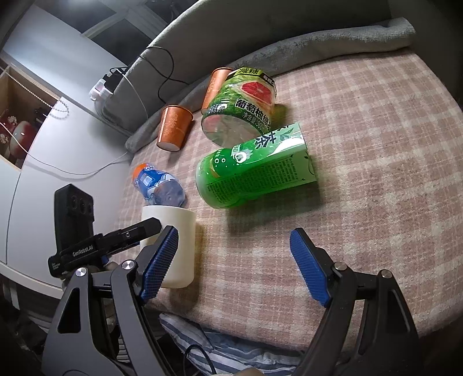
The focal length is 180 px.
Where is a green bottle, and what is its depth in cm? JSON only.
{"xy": [270, 162], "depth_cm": 14.3}
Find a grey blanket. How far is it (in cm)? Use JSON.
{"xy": [290, 54], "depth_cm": 22.4}
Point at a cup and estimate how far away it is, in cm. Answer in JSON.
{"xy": [176, 120], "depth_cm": 32.8}
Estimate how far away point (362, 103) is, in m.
0.157
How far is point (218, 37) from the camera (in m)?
0.248
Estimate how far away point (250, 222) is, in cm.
19.2
